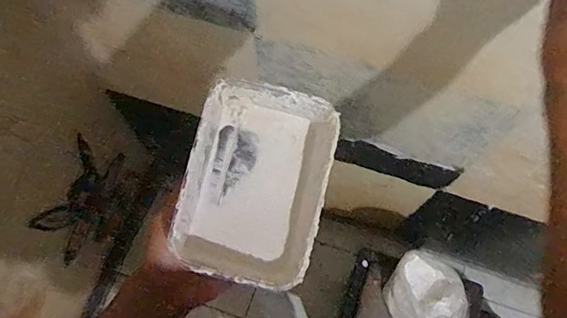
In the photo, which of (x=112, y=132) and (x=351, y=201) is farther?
(x=351, y=201)

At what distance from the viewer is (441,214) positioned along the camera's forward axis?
1.20 metres

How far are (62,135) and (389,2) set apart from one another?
27.47 inches

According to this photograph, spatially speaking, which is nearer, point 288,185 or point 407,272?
point 288,185

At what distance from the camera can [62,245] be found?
41.72 inches

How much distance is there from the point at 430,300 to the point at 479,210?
0.29 meters

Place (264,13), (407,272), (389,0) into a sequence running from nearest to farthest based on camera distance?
(389,0)
(264,13)
(407,272)

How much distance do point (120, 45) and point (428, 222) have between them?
852 millimetres

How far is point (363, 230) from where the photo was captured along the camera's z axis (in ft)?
4.31

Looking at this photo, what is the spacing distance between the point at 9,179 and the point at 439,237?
98.7cm

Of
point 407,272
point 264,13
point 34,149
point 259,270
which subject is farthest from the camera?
point 407,272

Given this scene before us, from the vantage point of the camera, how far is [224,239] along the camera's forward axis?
0.42 m

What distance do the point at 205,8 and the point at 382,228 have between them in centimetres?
82.8

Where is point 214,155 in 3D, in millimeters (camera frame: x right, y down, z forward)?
(-65, -3, 440)

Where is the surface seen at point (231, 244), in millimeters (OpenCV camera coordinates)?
(-47, 77, 424)

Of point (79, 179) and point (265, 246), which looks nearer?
point (265, 246)

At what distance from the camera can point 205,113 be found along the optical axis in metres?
0.40

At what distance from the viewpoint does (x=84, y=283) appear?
3.716 feet

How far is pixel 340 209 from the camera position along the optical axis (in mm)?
1308

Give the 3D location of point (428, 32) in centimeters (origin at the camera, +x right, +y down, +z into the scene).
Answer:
(17.5, -15.3, 56.9)

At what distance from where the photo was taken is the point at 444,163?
2.867ft

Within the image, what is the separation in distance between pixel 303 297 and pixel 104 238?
592 millimetres

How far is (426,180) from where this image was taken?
958 mm
